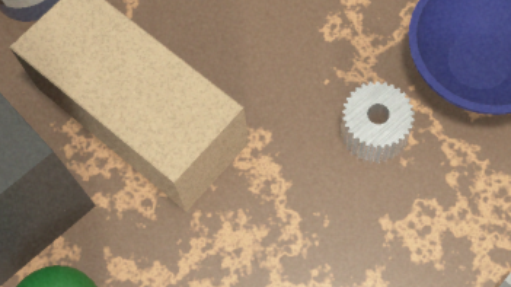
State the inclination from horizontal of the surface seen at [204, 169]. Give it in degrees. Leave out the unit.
90

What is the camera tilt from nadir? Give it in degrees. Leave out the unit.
21

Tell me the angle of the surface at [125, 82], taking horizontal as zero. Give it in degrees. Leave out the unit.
0

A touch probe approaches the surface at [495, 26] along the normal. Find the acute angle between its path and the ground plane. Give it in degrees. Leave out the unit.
54

